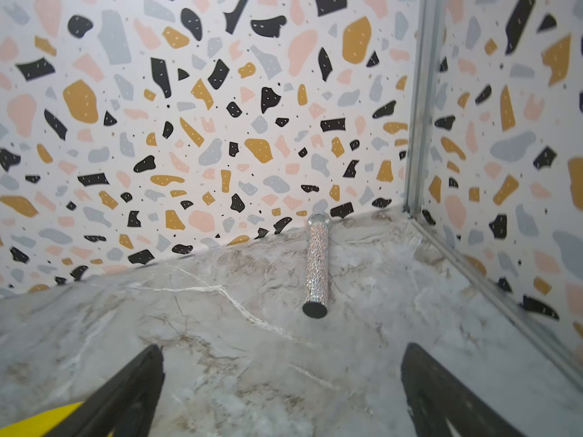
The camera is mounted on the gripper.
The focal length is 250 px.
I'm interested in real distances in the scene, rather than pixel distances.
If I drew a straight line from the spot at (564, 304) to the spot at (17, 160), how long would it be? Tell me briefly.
The distance is about 0.903 meters.
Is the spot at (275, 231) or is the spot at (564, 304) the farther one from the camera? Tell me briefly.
The spot at (275, 231), I'd say.
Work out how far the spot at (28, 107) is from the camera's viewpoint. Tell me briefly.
I'd say 0.407 meters.
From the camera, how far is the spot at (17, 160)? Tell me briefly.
Looks like 0.441 meters.
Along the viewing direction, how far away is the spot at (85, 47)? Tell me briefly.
Its depth is about 0.384 meters.
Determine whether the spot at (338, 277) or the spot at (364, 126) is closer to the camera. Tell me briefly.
The spot at (338, 277), I think.
